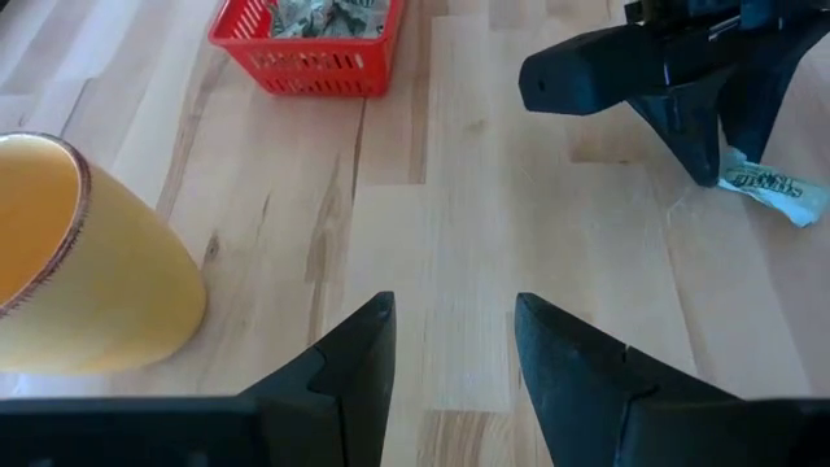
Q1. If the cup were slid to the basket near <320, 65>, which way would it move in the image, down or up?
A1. up

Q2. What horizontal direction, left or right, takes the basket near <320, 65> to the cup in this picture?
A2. left

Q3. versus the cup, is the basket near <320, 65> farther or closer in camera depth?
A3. farther

